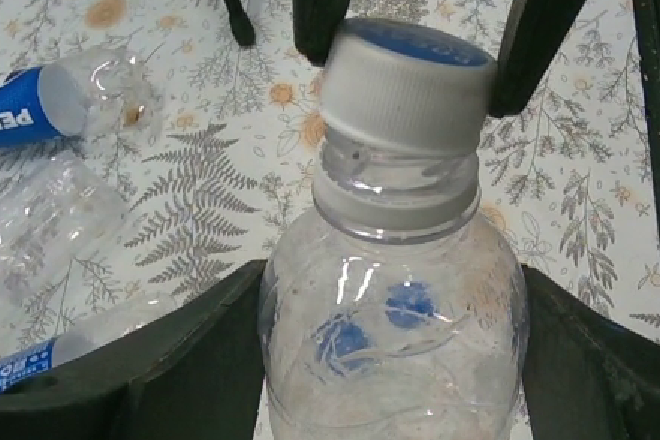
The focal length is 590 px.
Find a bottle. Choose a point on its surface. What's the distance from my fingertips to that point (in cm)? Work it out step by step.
Where the fingertips would meet: pixel (394, 278), depth ≈ 14.9 cm
Bottle: pixel (392, 315), depth ≈ 11.0 cm
Forward = object depth - fingertip depth = 11.0 - 14.9 = -3.9 cm
Right of the fingertips ≈ 0.0 cm
Down from the fingertips ≈ 0.2 cm
Straight-line distance = sqrt(forward^2 + right^2 + down^2) = sqrt((-3.9)^2 + 0.0^2 + 0.2^2) = 3.9 cm
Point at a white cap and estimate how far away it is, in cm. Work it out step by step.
Location: (406, 89)
Edges: (325, 71), (487, 107)
Size in the image = sqrt((487 - 325)^2 + (107 - 71)^2) = 166 px
Physical size ≈ 2.7 cm
Depth = focal length * physical size / size in the image = 590 * 2.7 / 166 = 9.6 cm
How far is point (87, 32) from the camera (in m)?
0.532
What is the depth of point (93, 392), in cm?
7.0
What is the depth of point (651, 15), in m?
0.471
